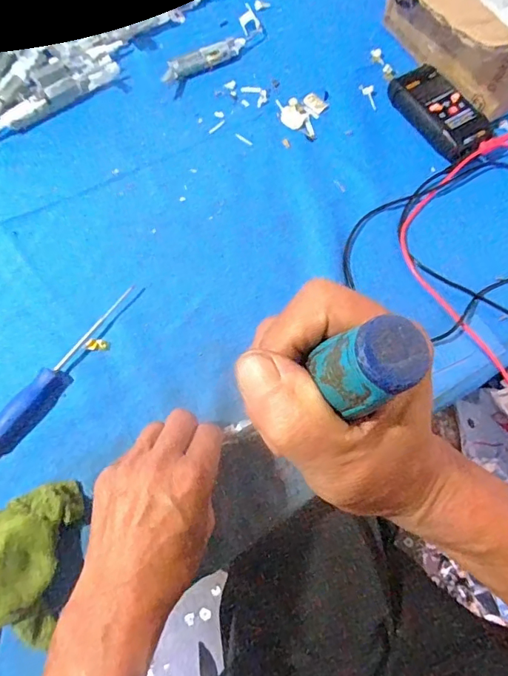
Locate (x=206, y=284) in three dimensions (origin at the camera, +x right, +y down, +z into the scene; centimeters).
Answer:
(-4.4, -5.0, 44.1)

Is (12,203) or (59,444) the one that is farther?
(12,203)

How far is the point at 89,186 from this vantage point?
47.3 cm

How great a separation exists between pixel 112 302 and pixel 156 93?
256 mm

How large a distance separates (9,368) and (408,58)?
1.762 feet

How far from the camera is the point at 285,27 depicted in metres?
0.563

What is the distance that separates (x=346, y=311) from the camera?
7.04 inches

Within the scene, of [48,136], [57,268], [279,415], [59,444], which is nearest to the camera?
[279,415]

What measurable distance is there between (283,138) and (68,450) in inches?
14.73

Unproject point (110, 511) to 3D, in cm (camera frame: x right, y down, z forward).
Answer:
(-9.1, 11.0, 30.1)

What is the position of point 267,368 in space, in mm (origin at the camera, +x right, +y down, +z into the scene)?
(5, 11, 176)

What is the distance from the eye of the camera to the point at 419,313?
1.424 feet

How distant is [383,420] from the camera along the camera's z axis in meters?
0.186

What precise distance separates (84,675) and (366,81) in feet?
1.944

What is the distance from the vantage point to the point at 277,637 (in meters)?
0.393

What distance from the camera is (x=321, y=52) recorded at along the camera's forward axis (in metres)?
0.552

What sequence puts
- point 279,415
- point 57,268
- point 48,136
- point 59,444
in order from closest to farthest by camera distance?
point 279,415, point 59,444, point 57,268, point 48,136

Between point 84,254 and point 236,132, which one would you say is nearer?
point 84,254

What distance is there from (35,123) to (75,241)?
0.148 m

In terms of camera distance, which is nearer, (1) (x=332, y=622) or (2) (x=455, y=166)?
(1) (x=332, y=622)

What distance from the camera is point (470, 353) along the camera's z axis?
16.61 inches

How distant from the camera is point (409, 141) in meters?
0.505

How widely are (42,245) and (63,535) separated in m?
0.262
